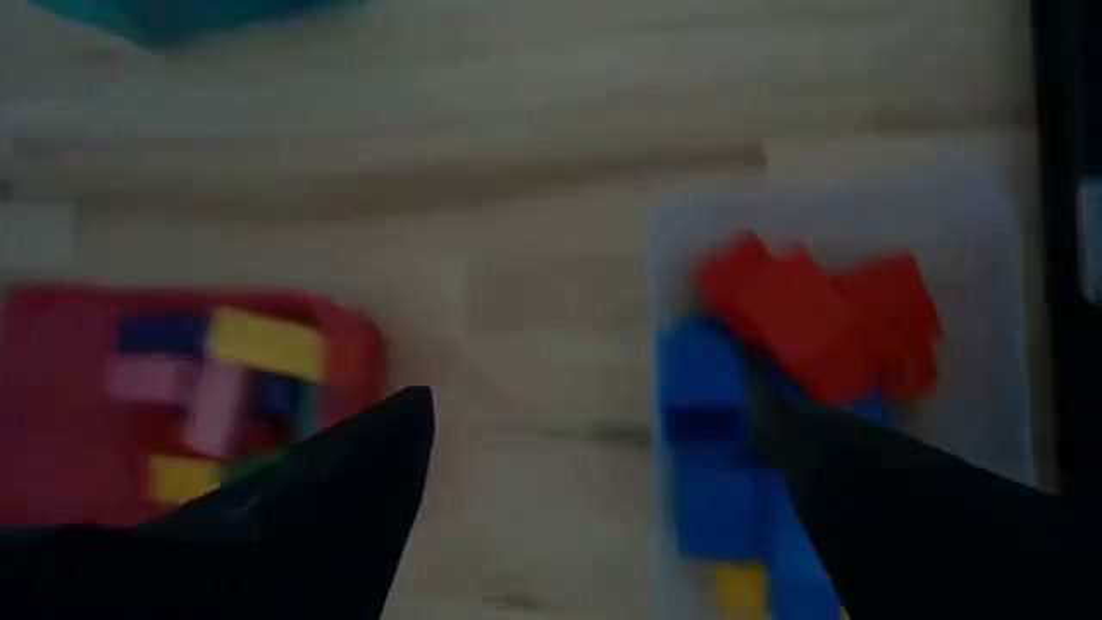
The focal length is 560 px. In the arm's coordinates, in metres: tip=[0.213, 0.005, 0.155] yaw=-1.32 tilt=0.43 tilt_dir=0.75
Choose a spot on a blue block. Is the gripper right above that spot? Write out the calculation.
Blue block: at (717, 514)
Spot straight below the gripper: (652, 358)
Offset right in the image ~ 0.029 m
Offset up in the image ~ -0.062 m
Image right, in the arm's axes = (cos(yaw), sin(yaw)) = (cos(-1.32), sin(-1.32)) = (0.248, -0.969)
Image up, in the arm's axes = (-sin(yaw), cos(yaw)) = (0.969, 0.248)
Move = offset right * image right + offset up * image up = 0.029 * (0.248, -0.969) + (-0.062) * (0.969, 0.248) = (-0.053, -0.043) m
Target = tip + move = (0.213, 0.005) + (-0.053, -0.043) = (0.160, -0.038) m
Length of the move = sqrt((-0.053)**2 + (-0.043)**2) = 0.068 m
Lined up (within 0.02 m)? 0.068 >= 0.02, so no
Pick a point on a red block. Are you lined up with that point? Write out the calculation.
Red block: at (725, 272)
Spot straight below the gripper: (652, 358)
Offset right in the image ~ 0.032 m
Offset up in the image ~ 0.039 m
Image right, in the arm's axes = (cos(yaw), sin(yaw)) = (cos(-1.32), sin(-1.32)) = (0.248, -0.969)
Image up, in the arm's axes = (-sin(yaw), cos(yaw)) = (0.969, 0.248)
Move = offset right * image right + offset up * image up = 0.032 * (0.248, -0.969) + 0.039 * (0.969, 0.248) = (0.046, -0.021) m
Target = tip + move = (0.213, 0.005) + (0.046, -0.021) = (0.259, -0.016) m
Length of the move = sqrt(0.046**2 + (-0.021)**2) = 0.051 m
Lined up (within 0.02 m)? 0.051 >= 0.02, so no
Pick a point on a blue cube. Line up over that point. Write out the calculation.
Blue cube: at (701, 390)
Spot straight below the gripper: (652, 358)
Offset right in the image ~ 0.022 m
Offset up in the image ~ -0.009 m
Image right, in the arm's axes = (cos(yaw), sin(yaw)) = (cos(-1.32), sin(-1.32)) = (0.248, -0.969)
Image up, in the arm's axes = (-sin(yaw), cos(yaw)) = (0.969, 0.248)
Move = offset right * image right + offset up * image up = 0.022 * (0.248, -0.969) + (-0.009) * (0.969, 0.248) = (-0.003, -0.024) m
Target = tip + move = (0.213, 0.005) + (-0.003, -0.024) = (0.210, -0.019) m
Length of the move = sqrt((-0.003)**2 + (-0.024)**2) = 0.024 m
Lined up already (within 0.02 m)? 0.024 >= 0.02, so no
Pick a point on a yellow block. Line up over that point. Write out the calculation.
Yellow block: at (272, 345)
Spot straight below the gripper: (652, 358)
Offset right in the image ~ -0.182 m
Offset up in the image ~ 0.005 m
Image right, in the arm's axes = (cos(yaw), sin(yaw)) = (cos(-1.32), sin(-1.32)) = (0.248, -0.969)
Image up, in the arm's axes = (-sin(yaw), cos(yaw)) = (0.969, 0.248)
Move = offset right * image right + offset up * image up = -0.182 * (0.248, -0.969) + 0.005 * (0.969, 0.248) = (-0.040, 0.178) m
Target = tip + move = (0.213, 0.005) + (-0.040, 0.178) = (0.173, 0.183) m
Length of the move = sqrt((-0.040)**2 + 0.178**2) = 0.182 m
Lined up already (within 0.02 m)? 0.182 >= 0.02, so no
